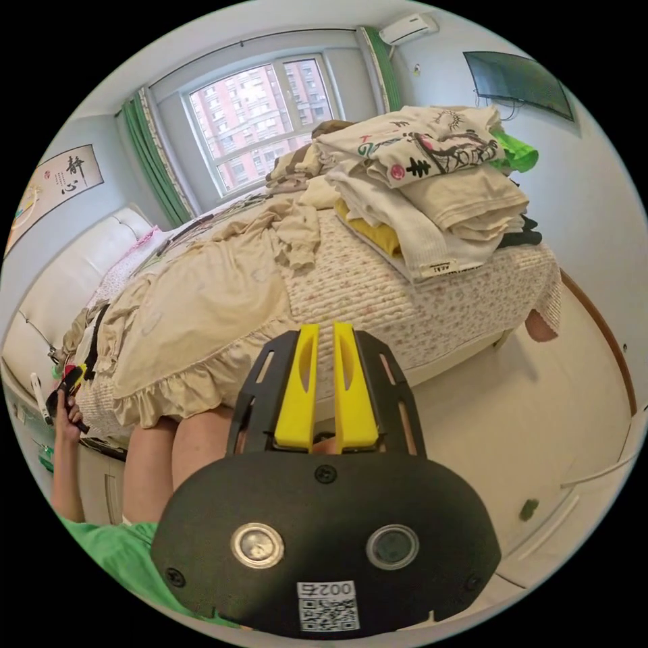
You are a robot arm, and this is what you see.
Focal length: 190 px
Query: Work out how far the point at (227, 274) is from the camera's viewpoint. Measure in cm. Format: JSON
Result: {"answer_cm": 41.7}
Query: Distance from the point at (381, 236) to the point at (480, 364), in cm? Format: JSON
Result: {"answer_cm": 92.6}
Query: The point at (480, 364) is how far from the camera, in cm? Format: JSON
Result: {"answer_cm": 79.4}
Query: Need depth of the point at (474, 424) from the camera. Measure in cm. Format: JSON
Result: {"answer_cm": 65.0}
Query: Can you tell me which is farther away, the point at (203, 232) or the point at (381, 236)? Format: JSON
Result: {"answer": "point at (203, 232)"}
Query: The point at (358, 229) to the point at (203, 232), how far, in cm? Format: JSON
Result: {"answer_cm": 115.1}
